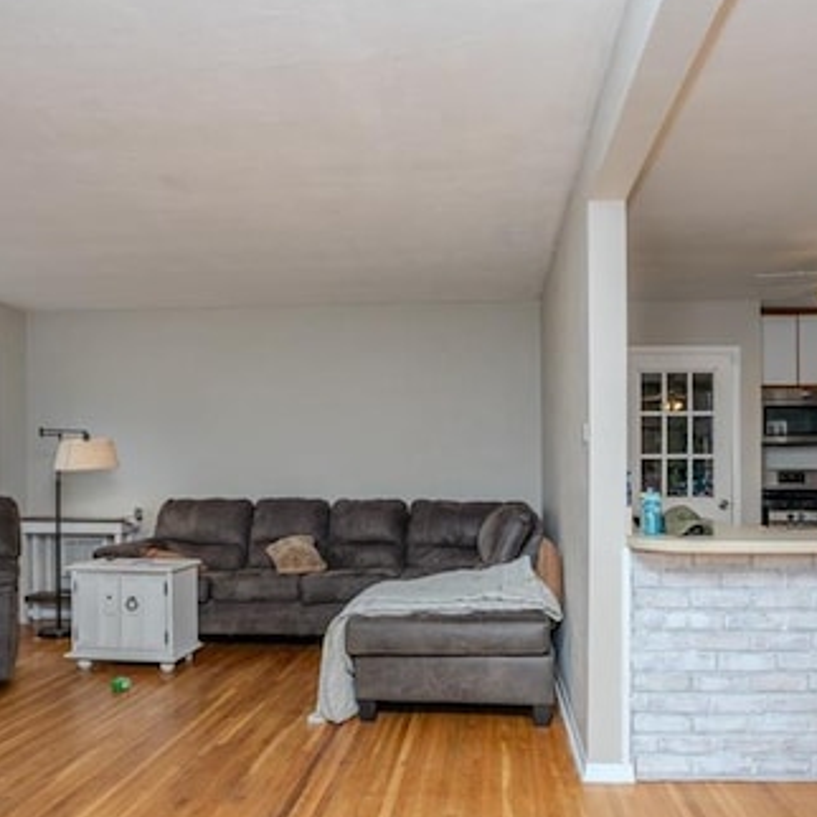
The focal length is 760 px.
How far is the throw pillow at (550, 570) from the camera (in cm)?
403.5
